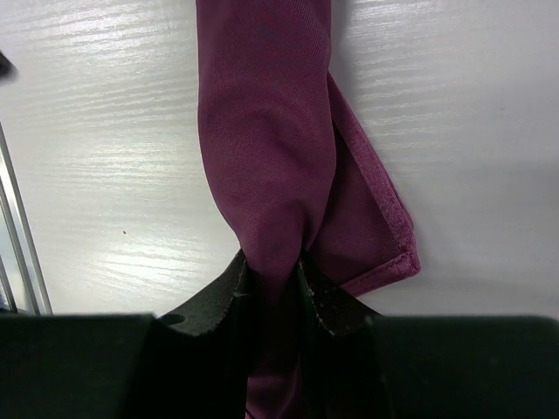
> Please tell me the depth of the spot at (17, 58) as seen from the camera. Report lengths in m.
Around 0.189 m.
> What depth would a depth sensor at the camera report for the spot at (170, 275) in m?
Depth: 0.188 m.
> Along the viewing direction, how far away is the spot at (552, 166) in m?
The depth is 0.104 m.
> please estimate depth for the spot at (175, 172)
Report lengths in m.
Maybe 0.166 m.
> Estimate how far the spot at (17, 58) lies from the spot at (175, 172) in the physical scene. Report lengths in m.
It's about 0.119 m.
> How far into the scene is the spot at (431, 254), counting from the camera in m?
Somewhere near 0.127 m.
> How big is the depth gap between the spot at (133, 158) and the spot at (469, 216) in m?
by 0.057 m
